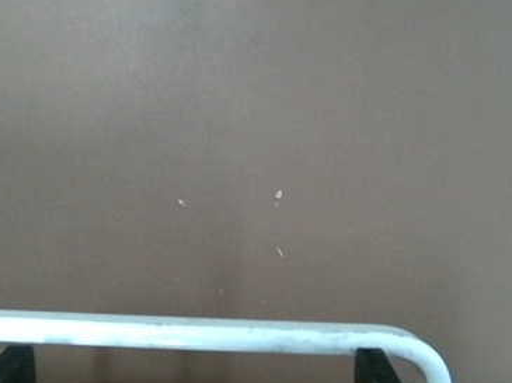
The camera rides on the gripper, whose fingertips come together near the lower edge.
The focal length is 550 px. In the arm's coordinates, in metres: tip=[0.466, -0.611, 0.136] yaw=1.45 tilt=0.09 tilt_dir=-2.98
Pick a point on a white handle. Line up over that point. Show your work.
White handle: pixel (32, 327)
Going straight down, the gripper lands at: (218, 281)
Error right in the picture ≈ -0.049 m
Error up in the picture ≈ 0.016 m (as if seen from straight overhead; perspective puts the point's pixel below the landing spot)
Picture right, in the arm's axes = (cos(yaw), sin(yaw)) = (cos(1.45), sin(1.45)) = (0.121, 0.993)
Picture up, in the arm's axes = (-sin(yaw), cos(yaw)) = (-0.993, 0.121)
Move = error right × picture right + error up × picture up = -0.049 × (0.121, 0.993) + 0.016 × (-0.993, 0.121) = (-0.022, -0.047) m
Target = tip + move = (0.466, -0.611) + (-0.022, -0.047) = (0.444, -0.658) m
Distance to move = √((-0.022)² + (-0.047)²) = 0.052 m
Lined up to begin with (within 0.02 m)? 0.052 ≥ 0.02, so no
